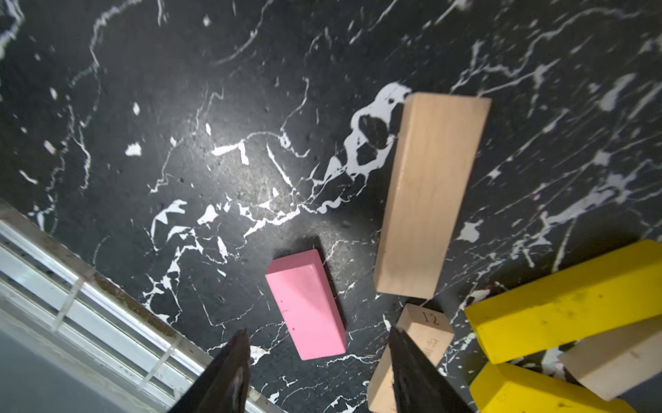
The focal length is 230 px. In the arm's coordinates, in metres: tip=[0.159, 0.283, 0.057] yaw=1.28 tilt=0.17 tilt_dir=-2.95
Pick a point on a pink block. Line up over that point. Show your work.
Pink block: at (306, 304)
Where the gripper would land: (327, 289)
Offset right in the image ≈ -0.012 m
Offset up in the image ≈ -0.009 m
Image right, in the arm's axes = (cos(yaw), sin(yaw)) = (cos(1.28), sin(1.28)) = (0.287, 0.958)
Image up, in the arm's axes = (-sin(yaw), cos(yaw)) = (-0.958, 0.287)
Move = offset right × image right + offset up × image up = -0.012 × (0.287, 0.958) + (-0.009) × (-0.958, 0.287) = (0.005, -0.014) m
Goal = tip + move = (0.159, 0.283) + (0.005, -0.014) = (0.164, 0.269) m
Distance to move = √(0.005² + (-0.014)²) = 0.015 m
Lined up already (within 0.02 m)? 0.015 < 0.02, so yes
